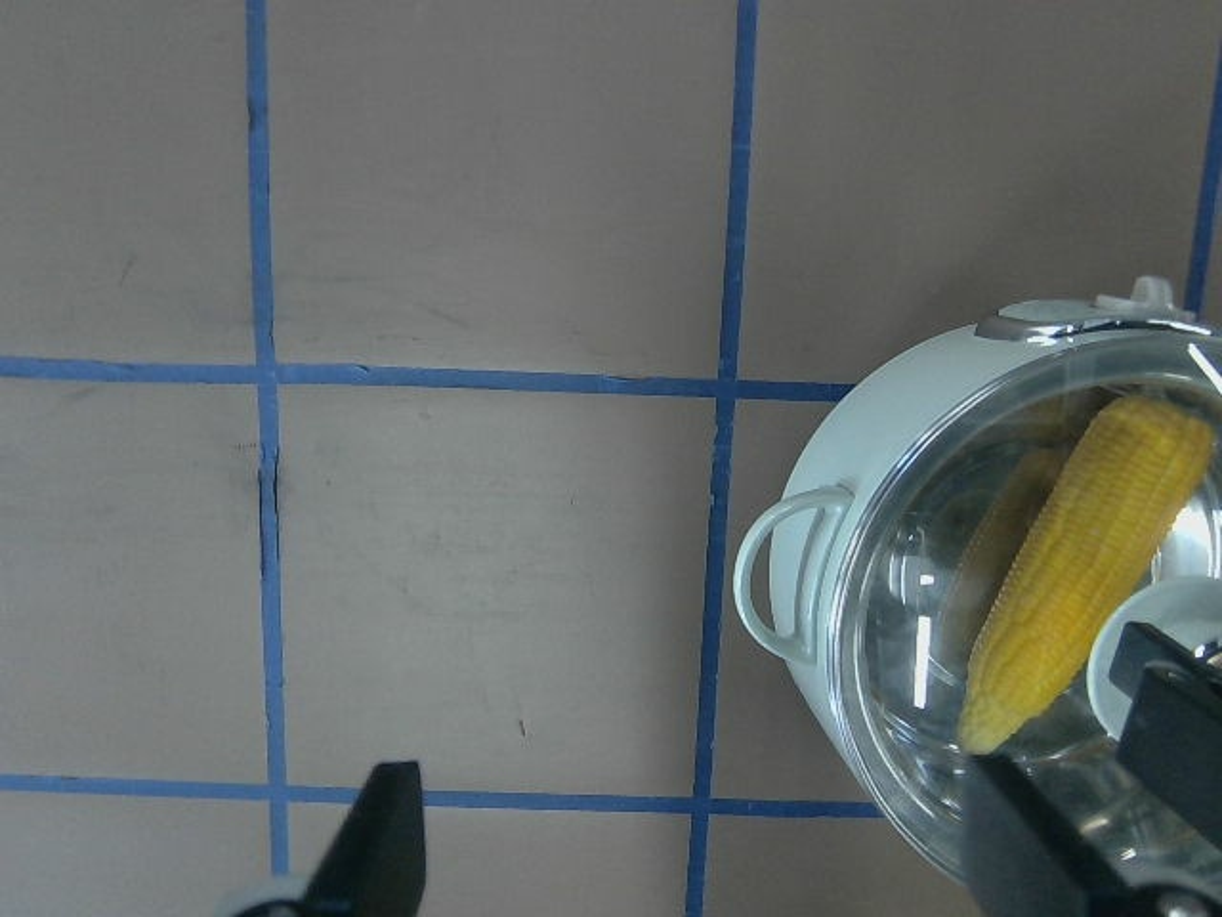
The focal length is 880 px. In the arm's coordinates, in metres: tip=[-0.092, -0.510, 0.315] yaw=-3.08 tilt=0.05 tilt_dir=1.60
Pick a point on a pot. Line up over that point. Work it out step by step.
Pot: at (898, 478)
Spot straight below the gripper: (640, 478)
Gap right in the image ~ 0.094 m
Gap up in the image ~ 0.023 m
Image right, in the arm's axes = (cos(yaw), sin(yaw)) = (cos(-3.08), sin(-3.08)) = (-0.998, -0.062)
Image up, in the arm's axes = (-sin(yaw), cos(yaw)) = (0.062, -0.998)
Move = gap right * image right + gap up * image up = 0.094 * (-0.998, -0.062) + 0.023 * (0.062, -0.998) = (-0.092, -0.029) m
Target = tip + move = (-0.092, -0.510) + (-0.092, -0.029) = (-0.184, -0.539) m
Length of the move = sqrt((-0.092)**2 + (-0.029)**2) = 0.096 m
Lined up before moving (within 0.02 m)? 0.096 >= 0.02, so no
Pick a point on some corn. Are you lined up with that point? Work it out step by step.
Corn: at (1138, 459)
Spot straight below the gripper: (640, 478)
Gap right in the image ~ 0.210 m
Gap up in the image ~ 0.021 m
Image right, in the arm's axes = (cos(yaw), sin(yaw)) = (cos(-3.08), sin(-3.08)) = (-0.998, -0.062)
Image up, in the arm's axes = (-sin(yaw), cos(yaw)) = (0.062, -0.998)
Move = gap right * image right + gap up * image up = 0.210 * (-0.998, -0.062) + 0.021 * (0.062, -0.998) = (-0.208, -0.034) m
Target = tip + move = (-0.092, -0.510) + (-0.208, -0.034) = (-0.300, -0.544) m
Length of the move = sqrt((-0.208)**2 + (-0.034)**2) = 0.211 m
Lined up (within 0.02 m)? 0.211 >= 0.02, so no
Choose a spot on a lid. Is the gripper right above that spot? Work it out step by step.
Lid: at (944, 530)
Spot straight below the gripper: (640, 478)
Gap right in the image ~ 0.151 m
Gap up in the image ~ -0.023 m
Image right, in the arm's axes = (cos(yaw), sin(yaw)) = (cos(-3.08), sin(-3.08)) = (-0.998, -0.062)
Image up, in the arm's axes = (-sin(yaw), cos(yaw)) = (0.062, -0.998)
Move = gap right * image right + gap up * image up = 0.151 * (-0.998, -0.062) + (-0.023) * (0.062, -0.998) = (-0.152, 0.014) m
Target = tip + move = (-0.092, -0.510) + (-0.152, 0.014) = (-0.244, -0.496) m
Length of the move = sqrt((-0.152)**2 + 0.014**2) = 0.153 m
Lined up (within 0.02 m)? 0.153 >= 0.02, so no
